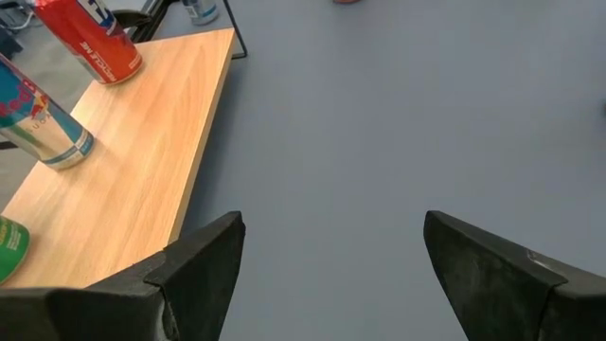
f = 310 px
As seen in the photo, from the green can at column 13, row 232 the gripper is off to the right.
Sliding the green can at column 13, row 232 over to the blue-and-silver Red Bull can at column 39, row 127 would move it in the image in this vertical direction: up.
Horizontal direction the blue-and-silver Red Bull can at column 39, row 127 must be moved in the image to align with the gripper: right.
